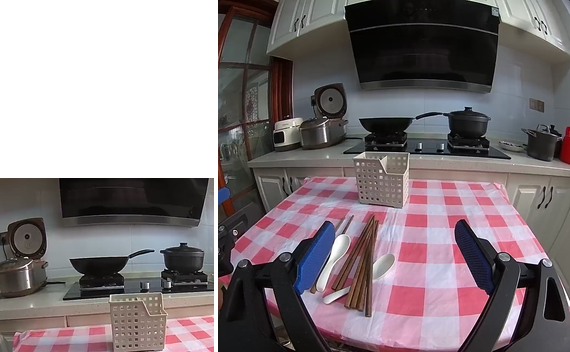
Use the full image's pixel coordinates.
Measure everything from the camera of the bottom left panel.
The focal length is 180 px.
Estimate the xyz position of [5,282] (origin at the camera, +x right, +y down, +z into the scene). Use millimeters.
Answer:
(-505, 62, 820)

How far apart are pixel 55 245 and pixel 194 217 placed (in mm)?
957

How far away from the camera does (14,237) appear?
108.8 centimetres

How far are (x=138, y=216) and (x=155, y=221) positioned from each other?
0.402 ft

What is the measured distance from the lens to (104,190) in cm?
102.9

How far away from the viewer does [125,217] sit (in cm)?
113.8

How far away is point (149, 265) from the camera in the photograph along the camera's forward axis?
49.91 inches

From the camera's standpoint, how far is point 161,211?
1119mm

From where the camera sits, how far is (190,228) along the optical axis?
1.27 metres

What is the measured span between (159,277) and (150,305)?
0.75m

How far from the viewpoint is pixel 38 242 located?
111.7 centimetres

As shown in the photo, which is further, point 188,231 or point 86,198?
point 188,231

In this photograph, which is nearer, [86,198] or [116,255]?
[86,198]

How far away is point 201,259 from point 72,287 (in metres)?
0.71

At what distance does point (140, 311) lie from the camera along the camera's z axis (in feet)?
1.45

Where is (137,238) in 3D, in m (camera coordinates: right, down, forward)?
(0.207, -0.182, 1.252)

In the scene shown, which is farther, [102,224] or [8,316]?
[102,224]
